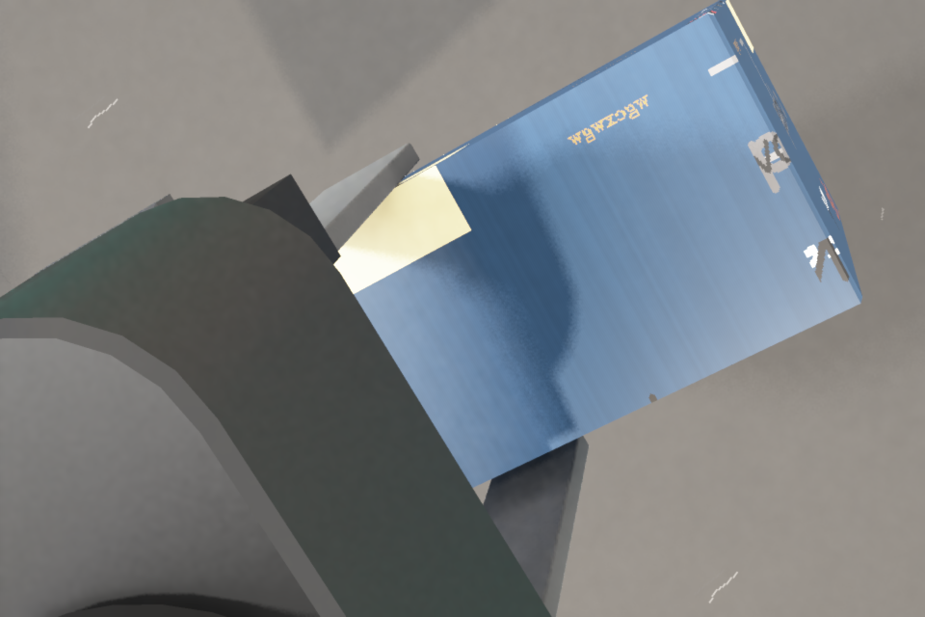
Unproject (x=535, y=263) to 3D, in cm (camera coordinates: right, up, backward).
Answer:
(1.4, 0.9, -26.9)

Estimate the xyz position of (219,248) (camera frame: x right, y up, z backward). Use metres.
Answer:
(-0.027, 0.007, -0.160)

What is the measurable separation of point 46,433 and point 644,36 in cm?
43.5

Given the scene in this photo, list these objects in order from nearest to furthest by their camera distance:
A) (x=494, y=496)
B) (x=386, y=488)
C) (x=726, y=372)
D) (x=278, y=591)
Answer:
(x=278, y=591)
(x=386, y=488)
(x=494, y=496)
(x=726, y=372)

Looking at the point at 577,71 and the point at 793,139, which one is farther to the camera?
the point at 577,71

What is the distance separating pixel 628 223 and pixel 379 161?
5.6 centimetres

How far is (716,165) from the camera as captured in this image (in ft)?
0.85

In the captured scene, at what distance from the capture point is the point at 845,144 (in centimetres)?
53.7

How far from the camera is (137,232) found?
0.16m

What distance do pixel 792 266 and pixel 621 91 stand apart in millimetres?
45

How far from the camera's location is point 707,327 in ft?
0.87

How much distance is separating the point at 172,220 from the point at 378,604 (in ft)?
0.17

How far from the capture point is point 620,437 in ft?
1.71

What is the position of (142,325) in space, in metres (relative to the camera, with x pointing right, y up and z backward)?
(-0.031, -0.002, -0.136)

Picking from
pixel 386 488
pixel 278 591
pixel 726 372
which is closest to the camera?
pixel 278 591

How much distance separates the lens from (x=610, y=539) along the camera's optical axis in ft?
1.70

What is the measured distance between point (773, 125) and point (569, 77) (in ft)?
0.94

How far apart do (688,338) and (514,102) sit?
28.2 cm

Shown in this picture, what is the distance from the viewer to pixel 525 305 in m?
0.27

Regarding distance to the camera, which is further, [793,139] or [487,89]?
[487,89]

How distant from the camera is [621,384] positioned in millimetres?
271

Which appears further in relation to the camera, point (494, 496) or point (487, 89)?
point (487, 89)

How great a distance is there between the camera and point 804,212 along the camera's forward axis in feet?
0.84
